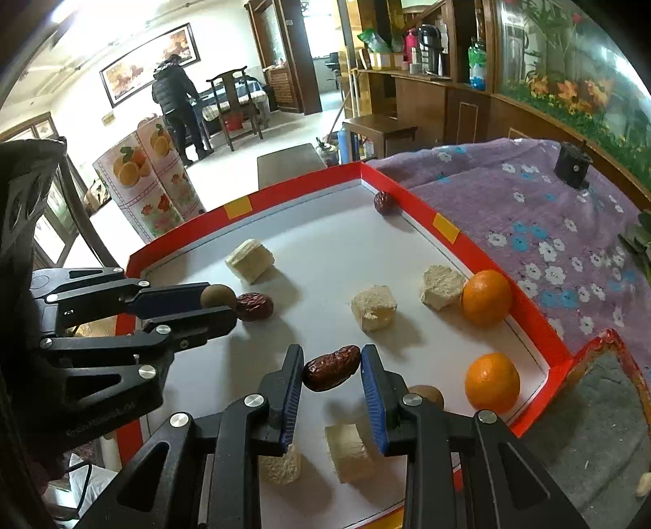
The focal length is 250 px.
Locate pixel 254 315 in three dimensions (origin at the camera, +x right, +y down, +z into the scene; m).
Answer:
(-0.045, 0.016, 0.151)

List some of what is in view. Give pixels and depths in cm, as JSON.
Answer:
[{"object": "red date", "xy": [332, 368], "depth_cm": 11.1}, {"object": "red tray", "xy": [419, 212], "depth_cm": 19.1}]

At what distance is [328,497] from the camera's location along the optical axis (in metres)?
0.094

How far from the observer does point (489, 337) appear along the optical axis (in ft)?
0.441

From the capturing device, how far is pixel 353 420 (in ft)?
0.389

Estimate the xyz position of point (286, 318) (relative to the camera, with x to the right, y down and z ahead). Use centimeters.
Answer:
(-2.7, 1.9, 16.2)

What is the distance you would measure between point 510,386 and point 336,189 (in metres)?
0.229

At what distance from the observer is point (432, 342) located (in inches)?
5.48

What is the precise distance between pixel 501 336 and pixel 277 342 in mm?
145

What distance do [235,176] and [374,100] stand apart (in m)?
1.335

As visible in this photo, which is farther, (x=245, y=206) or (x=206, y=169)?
(x=206, y=169)

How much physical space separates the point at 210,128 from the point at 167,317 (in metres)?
3.607

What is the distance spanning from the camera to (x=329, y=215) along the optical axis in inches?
8.71

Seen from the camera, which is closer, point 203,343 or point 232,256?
point 203,343

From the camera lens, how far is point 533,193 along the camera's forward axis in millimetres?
225

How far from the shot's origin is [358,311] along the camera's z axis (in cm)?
14.4

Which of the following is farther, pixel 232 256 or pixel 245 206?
pixel 245 206

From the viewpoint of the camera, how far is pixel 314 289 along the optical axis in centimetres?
17.3
